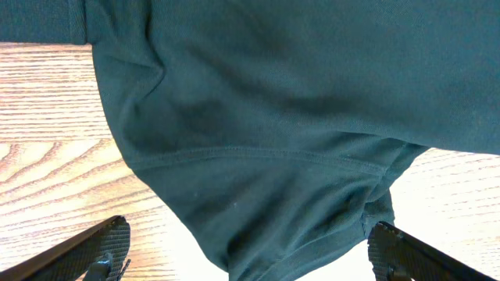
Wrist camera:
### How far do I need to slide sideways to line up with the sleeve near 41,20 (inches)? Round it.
4in left

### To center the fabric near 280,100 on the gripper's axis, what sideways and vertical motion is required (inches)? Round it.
1in right / 1in up

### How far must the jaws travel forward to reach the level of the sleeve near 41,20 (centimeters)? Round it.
7cm

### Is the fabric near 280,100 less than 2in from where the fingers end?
no

